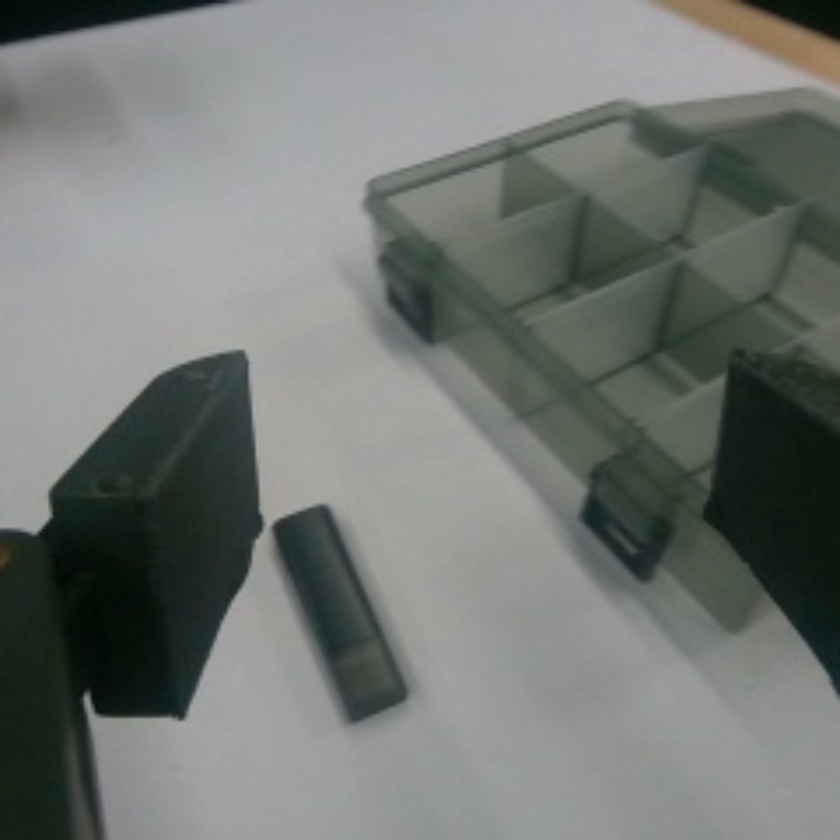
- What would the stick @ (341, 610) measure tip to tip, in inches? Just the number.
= 2.4
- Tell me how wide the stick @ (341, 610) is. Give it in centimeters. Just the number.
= 1.6
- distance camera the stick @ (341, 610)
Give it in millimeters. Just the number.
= 199
